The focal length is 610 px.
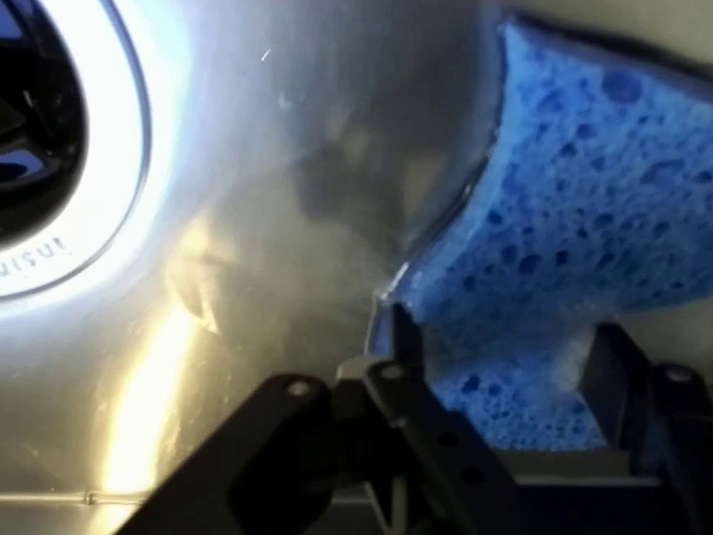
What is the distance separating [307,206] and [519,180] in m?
0.053

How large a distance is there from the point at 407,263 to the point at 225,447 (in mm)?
80

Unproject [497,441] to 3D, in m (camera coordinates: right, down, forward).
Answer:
(0.040, 0.050, 0.173)

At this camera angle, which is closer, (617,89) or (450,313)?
(617,89)

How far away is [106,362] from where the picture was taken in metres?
0.182

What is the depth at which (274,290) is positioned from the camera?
0.170m

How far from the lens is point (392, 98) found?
0.139 metres

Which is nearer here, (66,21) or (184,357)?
(66,21)

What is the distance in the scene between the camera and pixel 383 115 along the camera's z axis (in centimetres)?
14.1

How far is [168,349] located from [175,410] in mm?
25

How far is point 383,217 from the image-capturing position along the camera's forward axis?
157 mm

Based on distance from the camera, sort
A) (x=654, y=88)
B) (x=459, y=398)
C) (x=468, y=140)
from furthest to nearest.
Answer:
(x=459, y=398), (x=468, y=140), (x=654, y=88)

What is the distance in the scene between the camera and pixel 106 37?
0.130m

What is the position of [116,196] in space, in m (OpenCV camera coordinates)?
(-0.059, -0.017, 0.153)

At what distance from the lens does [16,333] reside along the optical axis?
0.573 feet

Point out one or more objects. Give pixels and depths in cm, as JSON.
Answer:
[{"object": "blue sponge", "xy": [646, 178], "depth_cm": 13.4}]

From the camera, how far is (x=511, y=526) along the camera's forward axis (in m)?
0.074
